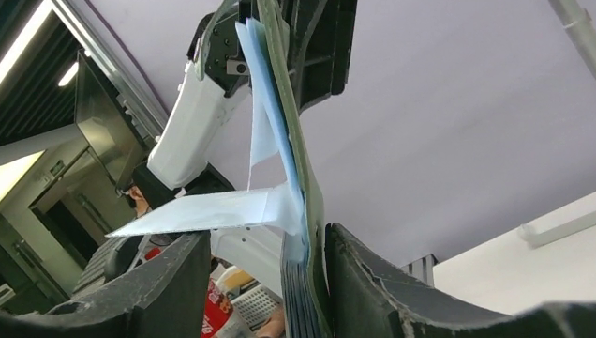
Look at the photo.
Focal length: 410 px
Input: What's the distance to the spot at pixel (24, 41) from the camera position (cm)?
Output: 297 centimeters
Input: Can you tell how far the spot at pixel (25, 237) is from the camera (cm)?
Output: 452 centimeters
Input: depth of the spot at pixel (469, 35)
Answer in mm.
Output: 646 millimeters
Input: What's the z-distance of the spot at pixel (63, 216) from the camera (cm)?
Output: 467 centimeters
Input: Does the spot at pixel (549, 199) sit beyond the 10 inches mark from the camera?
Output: yes
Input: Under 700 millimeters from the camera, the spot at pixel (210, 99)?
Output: yes
